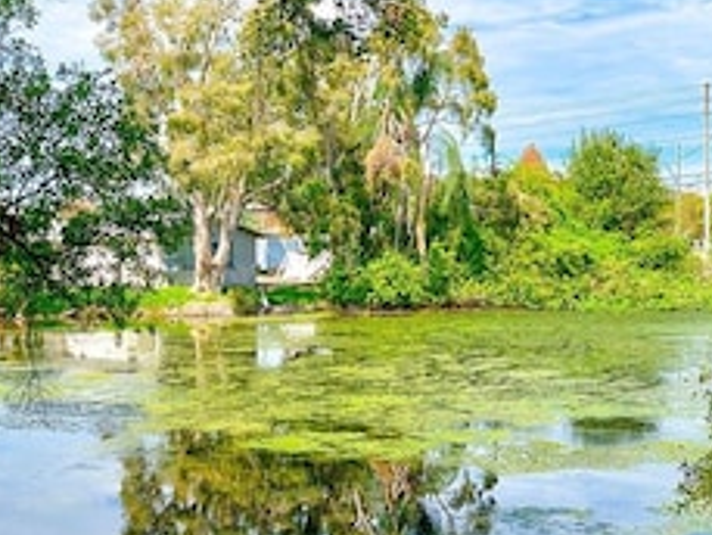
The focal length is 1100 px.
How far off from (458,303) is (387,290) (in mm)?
2926

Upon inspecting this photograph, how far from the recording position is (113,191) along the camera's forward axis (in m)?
5.34

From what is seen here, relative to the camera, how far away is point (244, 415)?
44.8ft

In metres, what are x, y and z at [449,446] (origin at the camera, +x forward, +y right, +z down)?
(11.77, 0.96, 1.89)

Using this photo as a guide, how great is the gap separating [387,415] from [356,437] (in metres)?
1.55

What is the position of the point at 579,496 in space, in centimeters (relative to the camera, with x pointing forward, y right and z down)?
(959, 188, 195)

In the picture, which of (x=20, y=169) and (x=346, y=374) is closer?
(x=20, y=169)

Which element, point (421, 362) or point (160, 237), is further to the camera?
point (421, 362)

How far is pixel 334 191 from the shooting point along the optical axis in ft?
117

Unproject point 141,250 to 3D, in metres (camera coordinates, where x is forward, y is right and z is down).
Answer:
(5.45, -1.08, -0.08)

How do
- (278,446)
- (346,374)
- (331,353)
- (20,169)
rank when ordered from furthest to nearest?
(331,353)
(346,374)
(278,446)
(20,169)

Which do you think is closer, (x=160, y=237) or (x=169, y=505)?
(x=160, y=237)

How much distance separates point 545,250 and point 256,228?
37.5ft

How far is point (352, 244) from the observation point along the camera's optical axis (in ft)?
118

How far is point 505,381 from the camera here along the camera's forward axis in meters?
17.3

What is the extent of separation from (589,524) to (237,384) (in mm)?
8680

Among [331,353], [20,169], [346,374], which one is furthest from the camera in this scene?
[331,353]

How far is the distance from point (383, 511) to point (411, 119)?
2631 centimetres

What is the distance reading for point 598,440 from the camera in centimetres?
1218

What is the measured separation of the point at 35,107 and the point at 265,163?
25.5 m

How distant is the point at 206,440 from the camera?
12021mm

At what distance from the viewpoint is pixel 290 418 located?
44.0ft

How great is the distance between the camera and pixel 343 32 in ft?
17.0
